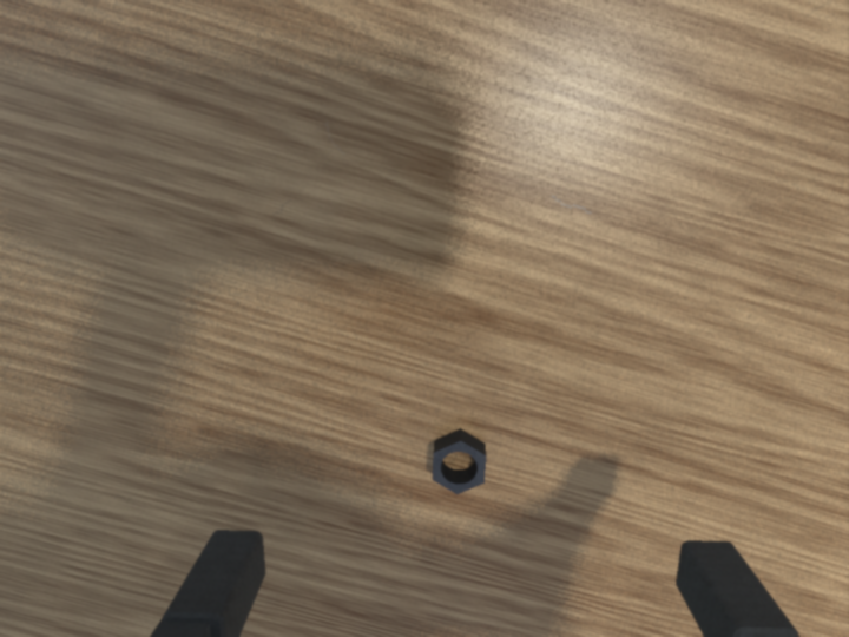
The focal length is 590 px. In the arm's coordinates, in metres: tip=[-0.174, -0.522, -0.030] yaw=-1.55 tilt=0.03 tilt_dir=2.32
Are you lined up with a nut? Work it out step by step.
Nut: pixel (465, 475)
Going straight down, the gripper lands at: (465, 449)
Gap right in the picture ≈ 0.000 m
Gap up in the picture ≈ -0.009 m
Picture right, in the arm's axes = (cos(yaw), sin(yaw)) = (cos(-1.55), sin(-1.55)) = (0.021, -1.000)
Picture up, in the arm's axes = (-sin(yaw), cos(yaw)) = (1.000, 0.021)
Move = gap right · picture right + gap up · picture up = 0.000 · (0.021, -1.000) + (-0.009) · (1.000, 0.021) = (-0.009, 0.000) m
Target = tip + move = (-0.174, -0.522) + (-0.009, 0.000) = (-0.183, -0.522) m
Length of the move = √((-0.009)² + 0.000²) = 0.009 m
Lined up (within 0.02 m)? 0.009 < 0.02, so yes
